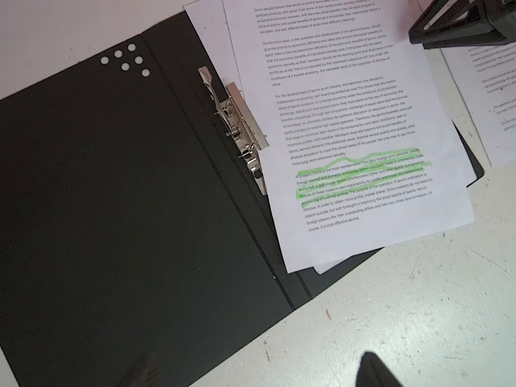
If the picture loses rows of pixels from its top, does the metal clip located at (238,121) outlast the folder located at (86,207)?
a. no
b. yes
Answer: a
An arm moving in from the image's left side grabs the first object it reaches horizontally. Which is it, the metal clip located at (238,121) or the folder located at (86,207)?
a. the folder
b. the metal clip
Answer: a
